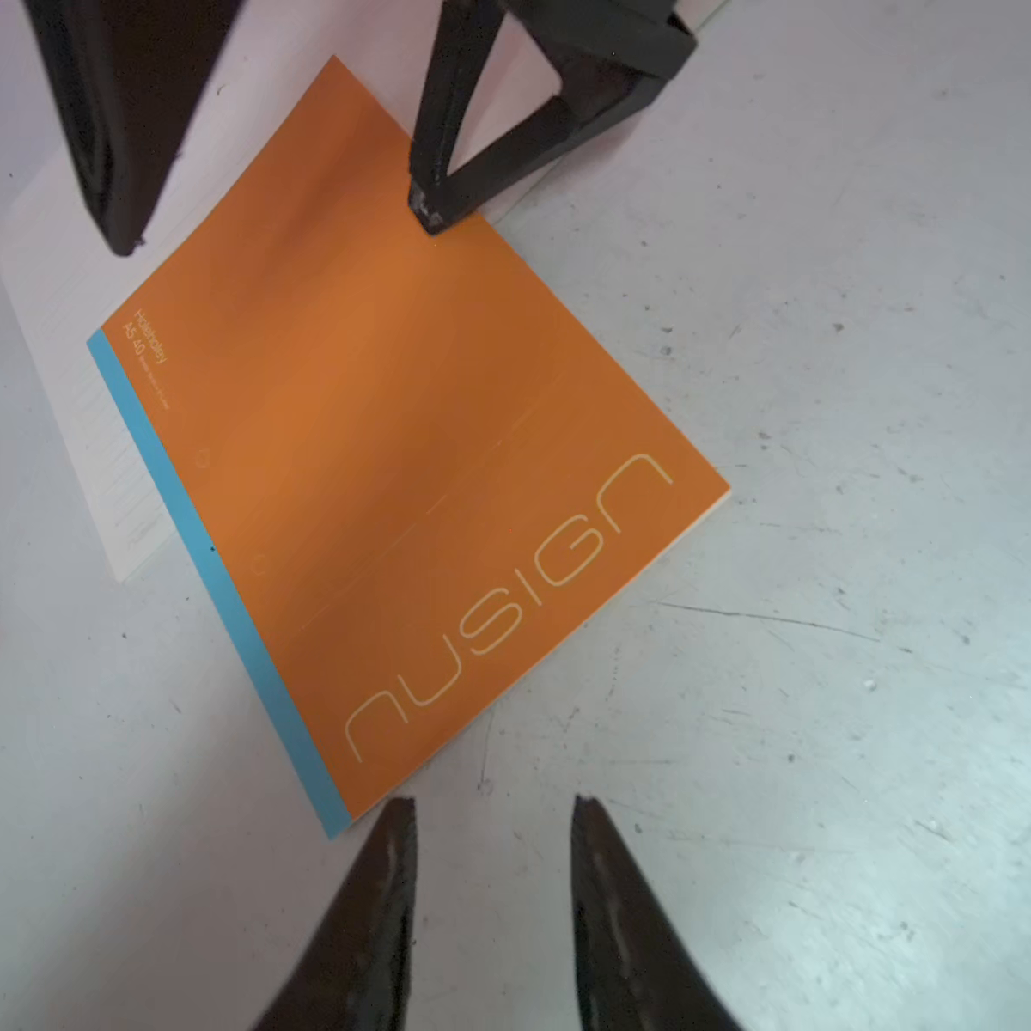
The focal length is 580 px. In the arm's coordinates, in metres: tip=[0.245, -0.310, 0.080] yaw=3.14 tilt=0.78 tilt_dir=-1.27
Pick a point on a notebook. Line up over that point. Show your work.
Notebook: pixel (418, 470)
Spot straight below the gripper: (559, 771)
Offset right in the image ≈ -0.043 m
Offset up in the image ≈ 0.085 m
Image right, in the arm's axes = (cos(yaw), sin(yaw)) = (cos(3.14), sin(3.14)) = (-1.000, 0.002)
Image up, in the arm's axes = (-sin(yaw), cos(yaw)) = (-0.002, -1.000)
Move = offset right × image right + offset up × image up = -0.043 × (-1.000, 0.002) + 0.085 × (-0.002, -1.000) = (0.043, -0.085) m
New position = tip + move = (0.245, -0.310) + (0.043, -0.085) = (0.288, -0.395) m
Length of the move = √(0.043² + (-0.085)²) = 0.095 m
Lined up already (within 0.02 m)? 0.095 ≥ 0.02, so no
